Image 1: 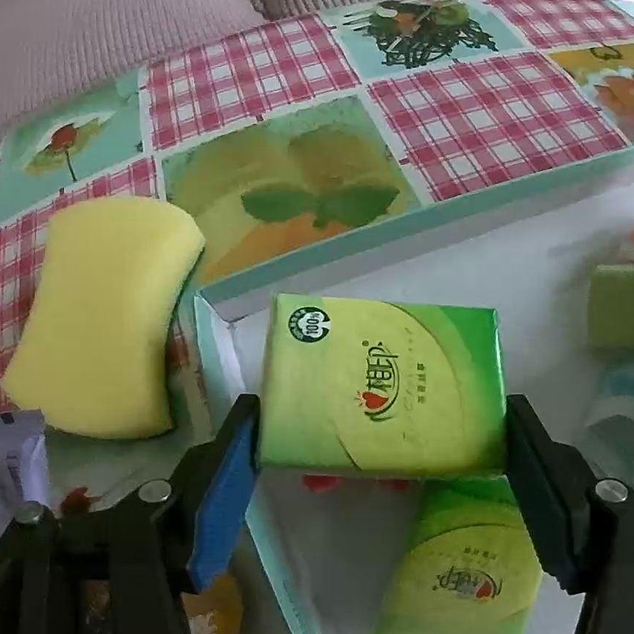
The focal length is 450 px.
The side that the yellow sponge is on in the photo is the left.
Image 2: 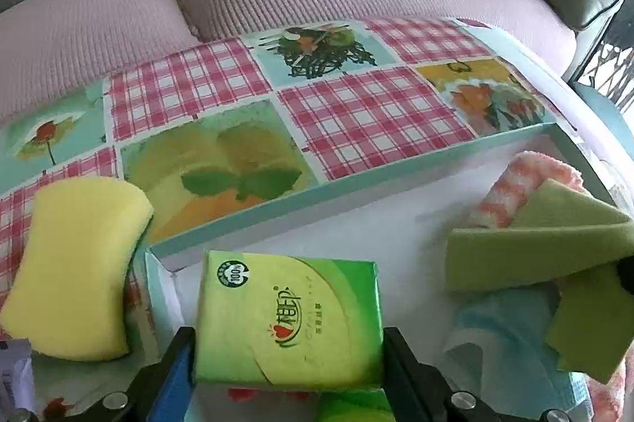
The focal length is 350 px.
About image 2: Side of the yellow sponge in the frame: left.
